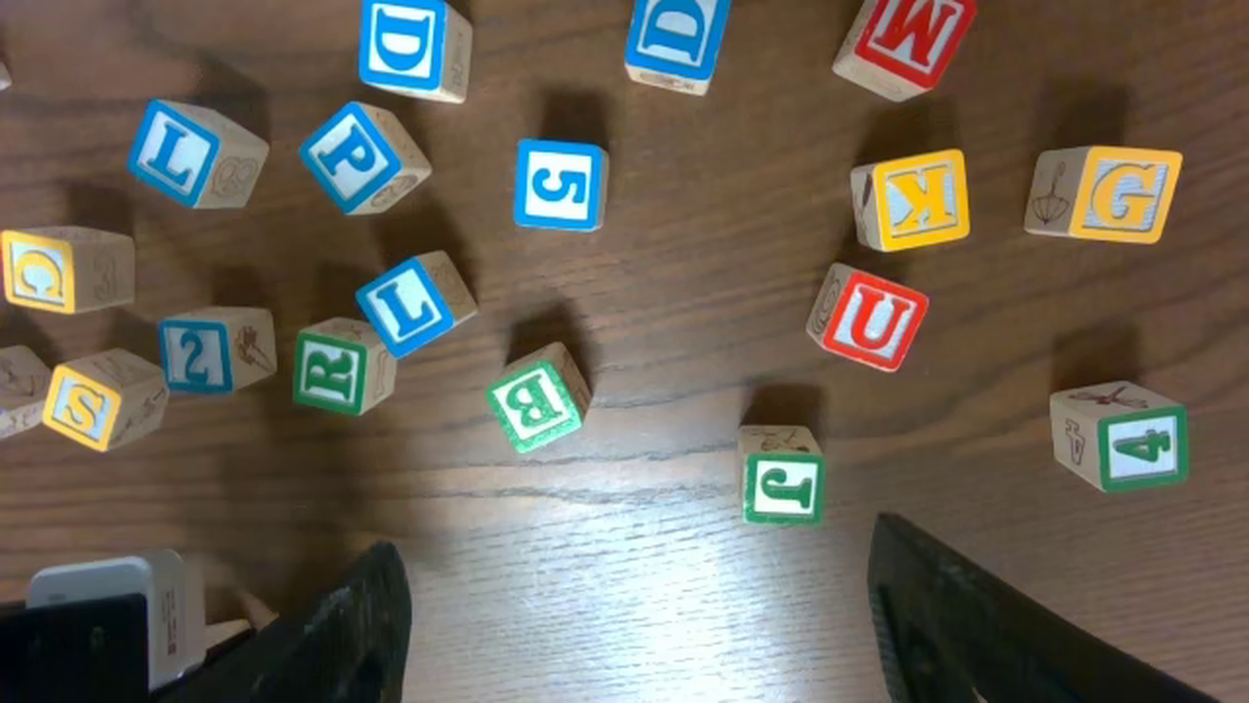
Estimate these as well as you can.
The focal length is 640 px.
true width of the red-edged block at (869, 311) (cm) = 3.7
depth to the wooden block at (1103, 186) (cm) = 21.1
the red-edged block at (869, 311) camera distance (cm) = 22.7
